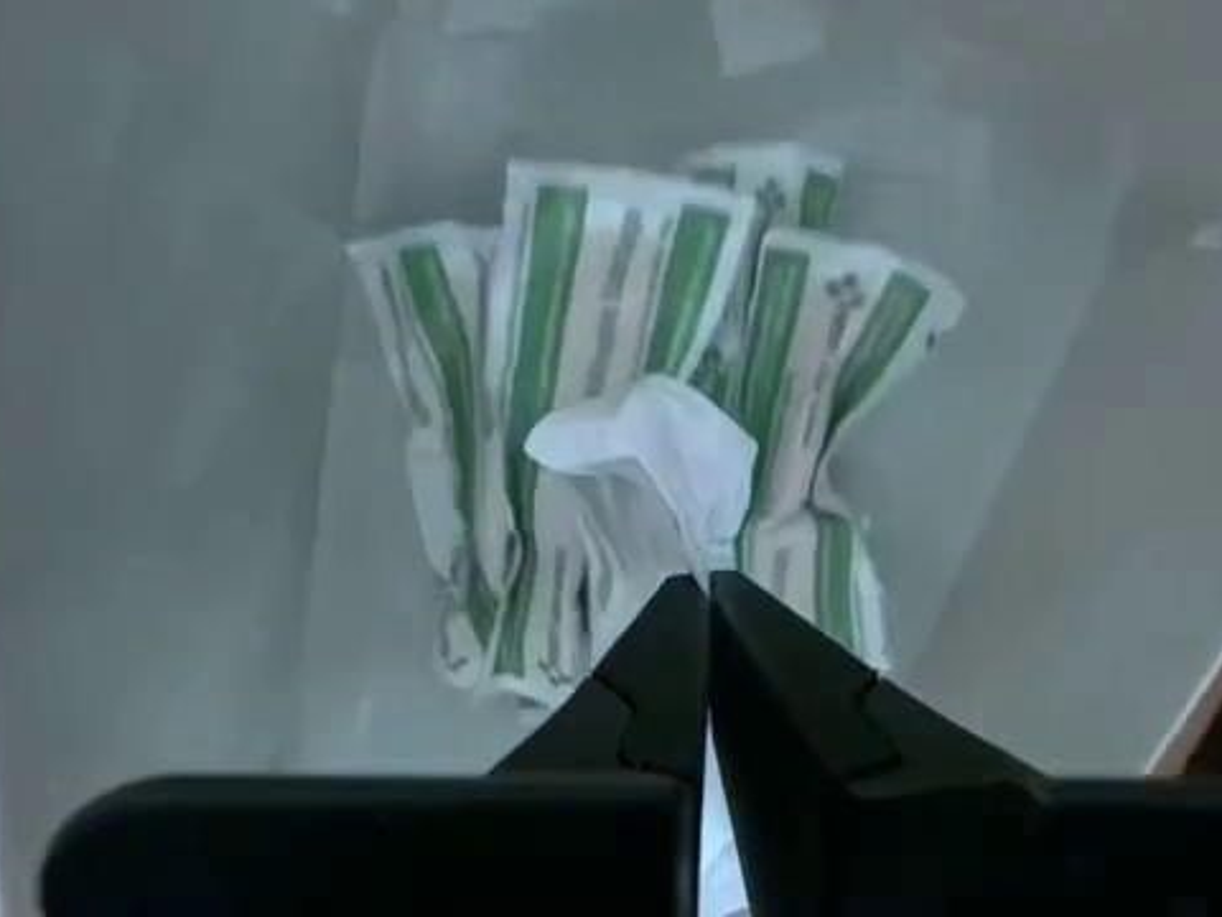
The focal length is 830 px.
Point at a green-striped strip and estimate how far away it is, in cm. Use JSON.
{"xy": [703, 225], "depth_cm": 11.8}
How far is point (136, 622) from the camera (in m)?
0.167
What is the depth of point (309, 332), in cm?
14.2
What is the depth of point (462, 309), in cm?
12.8
